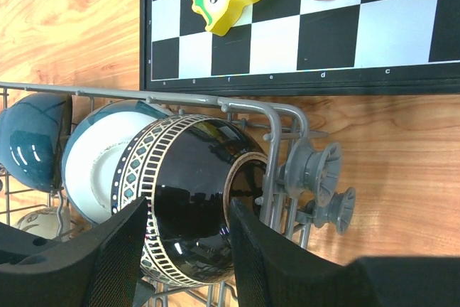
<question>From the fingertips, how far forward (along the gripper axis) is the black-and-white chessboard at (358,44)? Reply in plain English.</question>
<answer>Only counting the approach direction, the black-and-white chessboard at (358,44) is forward of the fingertip plane by 3.4 inches.</answer>
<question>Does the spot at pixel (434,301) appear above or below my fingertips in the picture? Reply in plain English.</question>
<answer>The spot at pixel (434,301) appears below the fingertips in the picture.</answer>
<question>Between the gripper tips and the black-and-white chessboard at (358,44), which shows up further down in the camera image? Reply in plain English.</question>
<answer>The gripper tips are further down in the camera image.</answer>
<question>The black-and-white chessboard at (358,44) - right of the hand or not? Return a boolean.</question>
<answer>True</answer>
